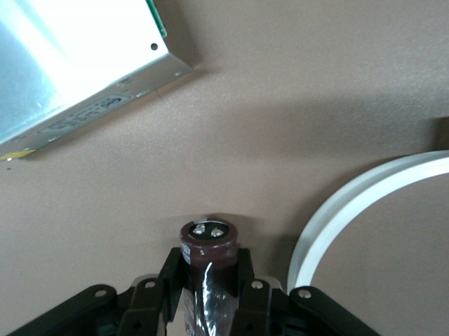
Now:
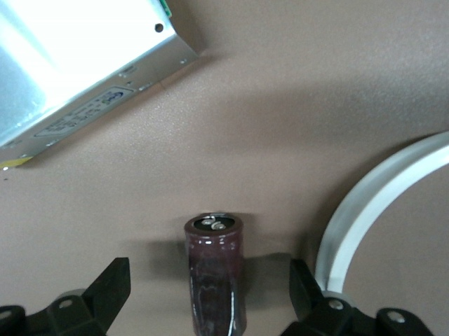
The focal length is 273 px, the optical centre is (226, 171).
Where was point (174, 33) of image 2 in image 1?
[168, 52]
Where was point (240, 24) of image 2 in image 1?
[232, 42]
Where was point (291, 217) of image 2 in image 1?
[269, 222]
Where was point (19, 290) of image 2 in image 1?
[14, 273]
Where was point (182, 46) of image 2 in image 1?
[176, 62]
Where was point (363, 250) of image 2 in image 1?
[333, 258]
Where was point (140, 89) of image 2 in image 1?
[137, 95]
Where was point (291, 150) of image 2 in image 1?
[272, 161]
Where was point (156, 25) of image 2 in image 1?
[152, 44]
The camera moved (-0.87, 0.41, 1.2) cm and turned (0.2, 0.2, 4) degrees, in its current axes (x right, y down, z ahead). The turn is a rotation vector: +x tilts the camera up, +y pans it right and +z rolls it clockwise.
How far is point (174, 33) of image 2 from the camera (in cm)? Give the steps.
Match in image 1: (168, 52)
Lens distortion: small
Without the rotation = (168, 52) rotated by (-0.2, -0.2, -4) degrees = (159, 57)
Disparity in y = 57 - 33 = 24 px
Pixels from centre = 57 - 171 = -114 px
Depth = (focal length * move down - pixels from centre * move ahead) / disparity = (273 * 0.41 - (-114) * 1.2) / 24 = (111.93 - (-136.8)) / 24 = 248.73 / 24 = 10.4 cm
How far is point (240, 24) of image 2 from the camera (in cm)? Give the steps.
Match in image 1: (232, 42)
Lens distortion: small
Without the rotation = (232, 42) rotated by (-0.2, -0.2, -4) degrees = (222, 43)
Disparity in y = 43 - 24 = 19 px
Pixels from centre = 43 - 171 = -128 px
Depth = (focal length * move down - pixels from centre * move ahead) / disparity = (273 * 0.41 - (-128) * 1.2) / 19 = (111.93 - (-153.6)) / 19 = 265.53 / 19 = 14.0 cm
